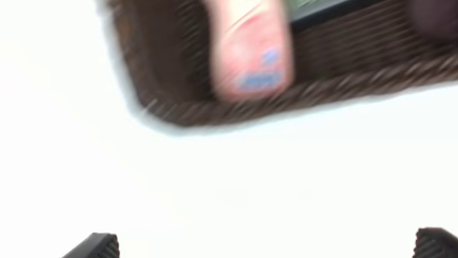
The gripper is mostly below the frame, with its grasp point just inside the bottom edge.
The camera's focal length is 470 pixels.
(1) Vertically, in the tool's frame, how far is it from the tool tip's line to the pink bottle @ x=247, y=38? Measure in millimetres.
Solution: 9 up
(2) How far from the tips of my gripper is the brown basket @ x=310, y=96? Measure in millimetres. Leave out the unit.
Solution: 156
(3) What is the lateral distance, with direction, from the gripper tips to the pink bottle @ x=247, y=38? Measure in millimetres.
Solution: 6 to the left
